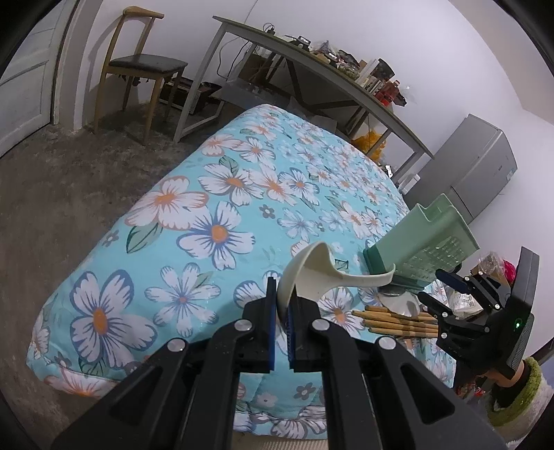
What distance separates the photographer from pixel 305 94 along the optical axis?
4.982ft

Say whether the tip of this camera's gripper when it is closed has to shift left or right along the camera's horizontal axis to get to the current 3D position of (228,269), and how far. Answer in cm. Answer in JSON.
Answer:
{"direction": "left", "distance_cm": 3.6}

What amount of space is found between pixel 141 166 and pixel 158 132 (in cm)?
34.7

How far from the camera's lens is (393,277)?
25.8cm

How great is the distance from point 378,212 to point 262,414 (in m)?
0.408

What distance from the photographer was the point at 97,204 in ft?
1.863

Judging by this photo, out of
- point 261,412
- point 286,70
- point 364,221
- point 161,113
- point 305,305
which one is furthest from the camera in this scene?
point 286,70

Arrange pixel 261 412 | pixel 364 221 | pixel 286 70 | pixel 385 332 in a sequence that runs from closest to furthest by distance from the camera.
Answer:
pixel 261 412
pixel 385 332
pixel 364 221
pixel 286 70

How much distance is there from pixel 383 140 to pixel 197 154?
1418mm

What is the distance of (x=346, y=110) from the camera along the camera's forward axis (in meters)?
1.544

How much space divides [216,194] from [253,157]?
0.337 feet

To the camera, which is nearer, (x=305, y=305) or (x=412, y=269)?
(x=305, y=305)

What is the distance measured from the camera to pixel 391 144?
188.0 centimetres

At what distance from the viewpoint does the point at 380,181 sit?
1.890ft

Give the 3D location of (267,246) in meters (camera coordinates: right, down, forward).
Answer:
(-0.009, 0.012, 0.188)

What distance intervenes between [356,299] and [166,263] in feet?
0.597

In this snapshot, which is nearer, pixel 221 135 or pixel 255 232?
pixel 255 232

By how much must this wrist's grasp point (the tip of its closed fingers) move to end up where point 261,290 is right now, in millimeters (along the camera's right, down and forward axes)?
(-12, 9, 27)

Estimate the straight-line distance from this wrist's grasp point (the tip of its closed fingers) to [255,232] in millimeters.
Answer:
72

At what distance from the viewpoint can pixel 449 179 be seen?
1507 mm

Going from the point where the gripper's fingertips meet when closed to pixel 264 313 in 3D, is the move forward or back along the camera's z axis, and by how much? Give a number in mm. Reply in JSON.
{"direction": "back", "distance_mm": 47}

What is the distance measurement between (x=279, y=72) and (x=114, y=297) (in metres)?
2.064

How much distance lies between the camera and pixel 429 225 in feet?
0.654

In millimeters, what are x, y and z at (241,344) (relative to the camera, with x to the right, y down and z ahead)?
(-13, 39, 67)

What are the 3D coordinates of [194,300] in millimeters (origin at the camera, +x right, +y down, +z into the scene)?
(-53, 43, 124)

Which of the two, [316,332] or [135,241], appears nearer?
[316,332]

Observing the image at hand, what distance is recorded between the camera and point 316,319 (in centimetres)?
8.3
